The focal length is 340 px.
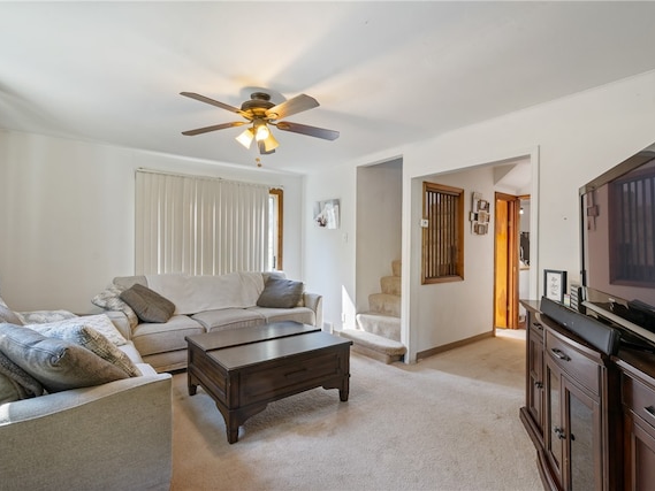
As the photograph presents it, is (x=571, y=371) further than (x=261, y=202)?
No

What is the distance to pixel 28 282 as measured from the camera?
346cm

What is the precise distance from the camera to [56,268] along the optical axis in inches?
141

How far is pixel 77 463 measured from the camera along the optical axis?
1302 mm

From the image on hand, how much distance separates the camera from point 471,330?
436 cm

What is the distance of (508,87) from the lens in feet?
7.45

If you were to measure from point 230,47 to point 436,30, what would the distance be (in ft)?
3.51

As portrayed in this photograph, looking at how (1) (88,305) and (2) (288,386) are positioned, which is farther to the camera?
(1) (88,305)

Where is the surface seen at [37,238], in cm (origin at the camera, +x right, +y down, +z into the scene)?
(-297, -7, 350)

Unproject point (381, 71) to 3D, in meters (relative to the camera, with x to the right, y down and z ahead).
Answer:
(0.33, -1.06, 2.07)

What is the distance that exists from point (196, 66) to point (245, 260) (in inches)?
121

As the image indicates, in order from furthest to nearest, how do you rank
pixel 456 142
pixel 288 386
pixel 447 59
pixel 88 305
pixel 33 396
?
pixel 88 305 > pixel 456 142 > pixel 288 386 > pixel 447 59 > pixel 33 396

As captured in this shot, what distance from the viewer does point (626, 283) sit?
1393mm

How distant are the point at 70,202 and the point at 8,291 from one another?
1.04 meters

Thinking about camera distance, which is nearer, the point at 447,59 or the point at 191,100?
the point at 447,59

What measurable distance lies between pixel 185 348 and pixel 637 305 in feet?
11.0

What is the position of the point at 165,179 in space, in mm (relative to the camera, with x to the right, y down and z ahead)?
(-1983, -801, 4158)

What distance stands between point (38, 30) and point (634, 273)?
2.95 metres

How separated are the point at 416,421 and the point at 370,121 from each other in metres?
2.41

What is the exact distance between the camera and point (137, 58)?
1.95 m

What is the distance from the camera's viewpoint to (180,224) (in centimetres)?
425

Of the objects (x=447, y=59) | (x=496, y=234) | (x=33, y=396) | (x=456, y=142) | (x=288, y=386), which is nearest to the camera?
(x=33, y=396)

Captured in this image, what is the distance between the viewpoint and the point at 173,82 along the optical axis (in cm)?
224
